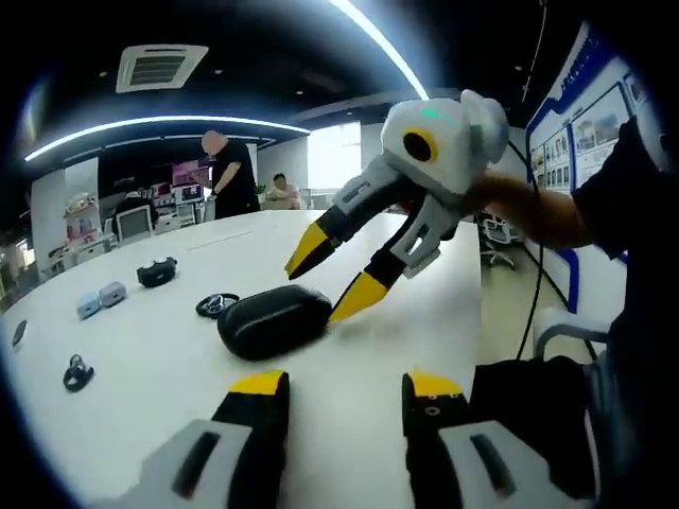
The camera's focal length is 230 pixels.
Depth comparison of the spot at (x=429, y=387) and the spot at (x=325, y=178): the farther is the spot at (x=325, y=178).
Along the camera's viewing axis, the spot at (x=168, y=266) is 26.5 cm out.
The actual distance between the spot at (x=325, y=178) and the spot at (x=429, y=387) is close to 569.0 cm.
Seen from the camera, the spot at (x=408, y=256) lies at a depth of 15.4 cm.
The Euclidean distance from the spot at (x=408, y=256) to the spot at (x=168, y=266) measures 33.5 cm.
